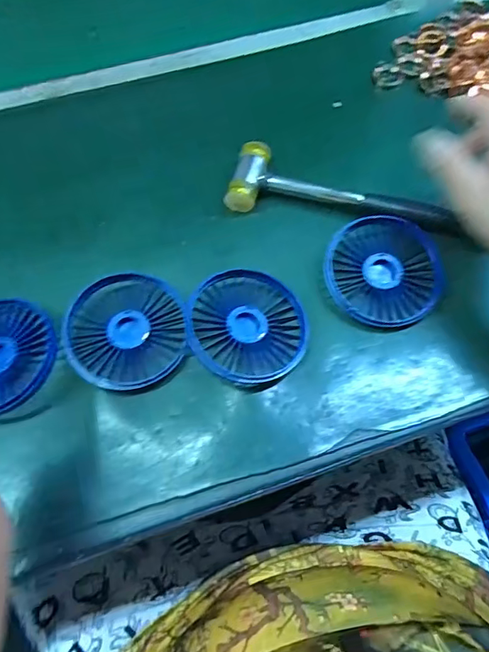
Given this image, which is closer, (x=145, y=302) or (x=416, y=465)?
(x=145, y=302)

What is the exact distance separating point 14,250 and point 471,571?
0.501 meters

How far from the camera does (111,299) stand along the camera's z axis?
350mm

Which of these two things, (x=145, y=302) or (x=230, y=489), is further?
(x=145, y=302)

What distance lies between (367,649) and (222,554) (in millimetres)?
265

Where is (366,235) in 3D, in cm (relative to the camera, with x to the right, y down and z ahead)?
(9.5, -7.1, 36.7)

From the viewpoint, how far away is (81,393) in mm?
335

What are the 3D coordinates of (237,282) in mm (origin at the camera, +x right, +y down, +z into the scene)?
(-5, -33, 358)

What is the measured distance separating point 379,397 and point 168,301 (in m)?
0.170

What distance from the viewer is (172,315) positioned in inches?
13.84

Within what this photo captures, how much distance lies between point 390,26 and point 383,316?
0.328 meters

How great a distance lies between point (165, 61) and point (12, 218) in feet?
0.760

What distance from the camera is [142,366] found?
336 millimetres

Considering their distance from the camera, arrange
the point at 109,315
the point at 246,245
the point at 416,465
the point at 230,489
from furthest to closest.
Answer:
the point at 416,465 → the point at 246,245 → the point at 109,315 → the point at 230,489

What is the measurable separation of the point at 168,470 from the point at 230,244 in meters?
0.183

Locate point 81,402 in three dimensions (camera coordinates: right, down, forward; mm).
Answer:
(-117, 55, 335)

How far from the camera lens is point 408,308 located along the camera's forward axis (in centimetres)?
35.3

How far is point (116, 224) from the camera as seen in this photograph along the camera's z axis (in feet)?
1.273

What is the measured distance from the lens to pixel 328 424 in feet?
1.062

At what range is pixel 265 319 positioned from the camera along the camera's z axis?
1.139 feet

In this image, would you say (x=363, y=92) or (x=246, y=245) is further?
(x=363, y=92)

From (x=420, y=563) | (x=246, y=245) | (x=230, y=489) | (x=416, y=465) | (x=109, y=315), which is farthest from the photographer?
(x=416, y=465)

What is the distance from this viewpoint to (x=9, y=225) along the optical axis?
396 millimetres
